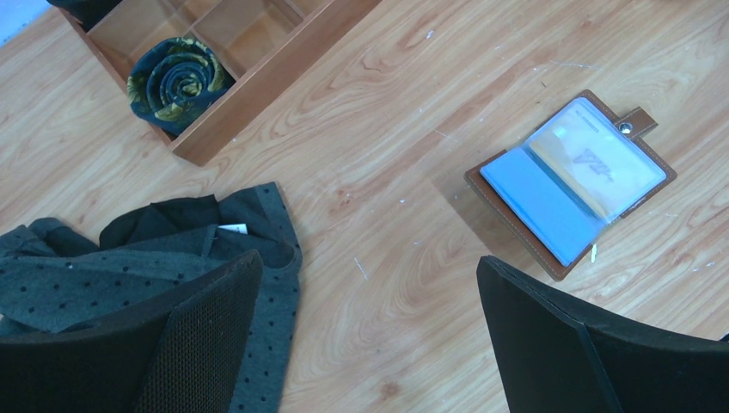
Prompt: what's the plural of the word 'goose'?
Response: the plural of goose is geese.

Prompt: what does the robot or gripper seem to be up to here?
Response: probably tidying up personal items

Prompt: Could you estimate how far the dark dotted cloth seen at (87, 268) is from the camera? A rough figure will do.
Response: 29 centimeters

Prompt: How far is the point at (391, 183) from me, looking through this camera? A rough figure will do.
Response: 34 centimeters

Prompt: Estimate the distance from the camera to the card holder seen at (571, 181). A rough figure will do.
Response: 30 centimeters

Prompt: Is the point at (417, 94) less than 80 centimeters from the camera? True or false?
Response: True

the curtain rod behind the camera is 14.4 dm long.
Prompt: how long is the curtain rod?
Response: it's 14.4 dm long.

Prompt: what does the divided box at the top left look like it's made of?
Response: it looks like it's made of wood.

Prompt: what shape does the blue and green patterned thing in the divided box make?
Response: it makes a round spiral, a bit like a rose.

